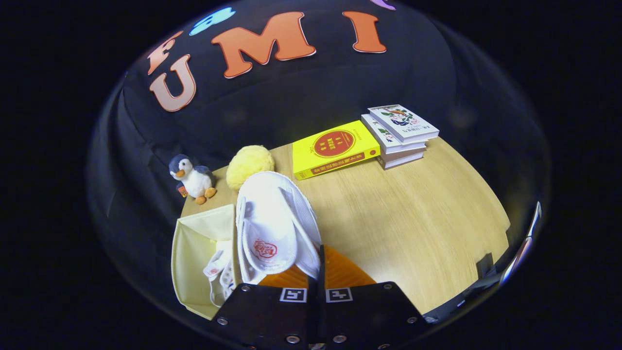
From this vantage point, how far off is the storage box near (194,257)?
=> Around 255 millimeters.
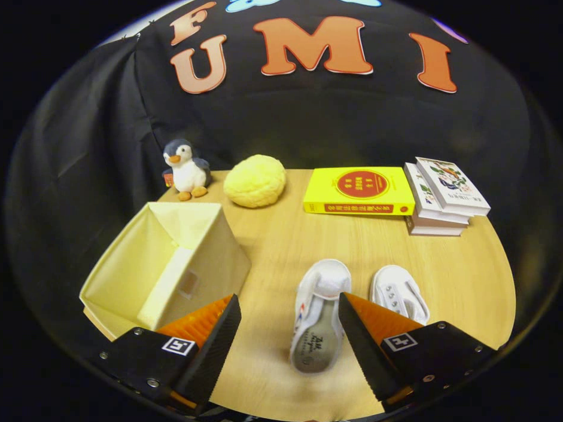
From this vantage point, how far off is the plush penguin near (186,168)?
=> Around 569 millimeters.
